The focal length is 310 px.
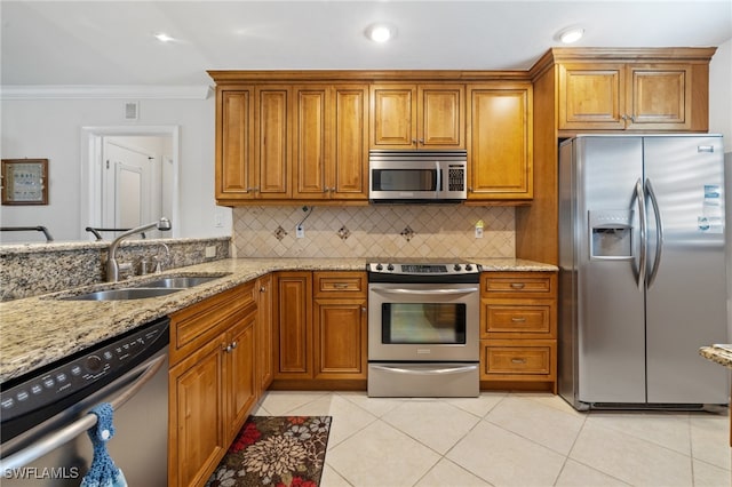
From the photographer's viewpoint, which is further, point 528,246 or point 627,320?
point 528,246

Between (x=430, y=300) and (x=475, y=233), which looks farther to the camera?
(x=475, y=233)

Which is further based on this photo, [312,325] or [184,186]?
[184,186]

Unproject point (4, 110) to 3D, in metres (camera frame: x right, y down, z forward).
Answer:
(-3.50, -1.29, 3.01)

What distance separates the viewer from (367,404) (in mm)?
2117

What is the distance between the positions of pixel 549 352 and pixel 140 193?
4.40 meters

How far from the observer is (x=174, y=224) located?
292 centimetres

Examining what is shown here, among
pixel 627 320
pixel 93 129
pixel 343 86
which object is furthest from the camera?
pixel 93 129

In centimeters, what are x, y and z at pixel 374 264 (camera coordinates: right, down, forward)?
(6, 16, 231)

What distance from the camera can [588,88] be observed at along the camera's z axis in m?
2.23

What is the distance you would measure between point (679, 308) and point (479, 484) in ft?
5.55

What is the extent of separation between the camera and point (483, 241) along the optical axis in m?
2.86

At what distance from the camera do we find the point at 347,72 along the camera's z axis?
2486 mm

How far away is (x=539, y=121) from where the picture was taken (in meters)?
2.42

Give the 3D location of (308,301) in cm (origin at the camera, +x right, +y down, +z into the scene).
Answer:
(-42, 42, 225)

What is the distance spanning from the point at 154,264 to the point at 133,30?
1557 mm

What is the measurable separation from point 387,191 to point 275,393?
5.69ft

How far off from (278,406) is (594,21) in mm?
3164

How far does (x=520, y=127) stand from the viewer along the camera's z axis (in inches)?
98.7

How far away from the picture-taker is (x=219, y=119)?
2.52 metres

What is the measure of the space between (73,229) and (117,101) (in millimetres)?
1312

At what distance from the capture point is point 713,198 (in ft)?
6.35

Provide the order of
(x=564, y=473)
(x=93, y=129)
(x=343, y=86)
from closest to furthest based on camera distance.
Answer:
(x=564, y=473) → (x=343, y=86) → (x=93, y=129)
